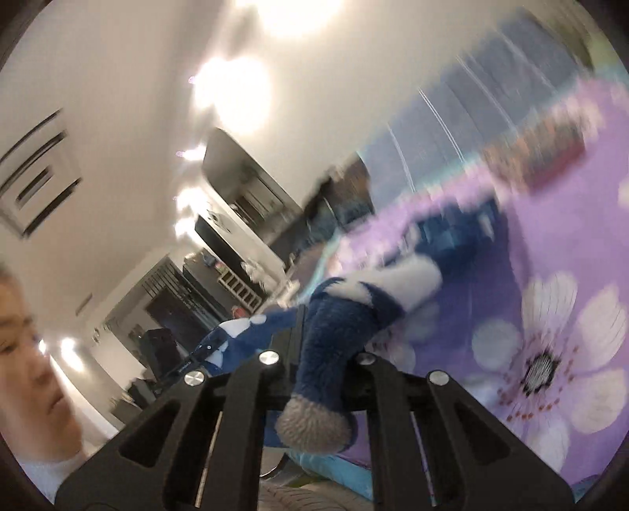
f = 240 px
Find the distance between the spot at pixel (312, 85) and the spot at pixel (164, 296). (Unit: feet)
14.8 feet.
camera to the spot at pixel (260, 205) longer than camera to the spot at pixel (225, 207)?
Yep.
Identify whichever of the spot at pixel (339, 192) and the spot at pixel (499, 113) lies farther from the camera.
The spot at pixel (339, 192).
Tell me how far into the scene the spot at pixel (164, 296) sits, measured from the camera. (Unit: feet)
13.4 feet.
Which is at less depth: the spot at pixel (312, 85) or the spot at pixel (322, 260)?
The spot at pixel (322, 260).
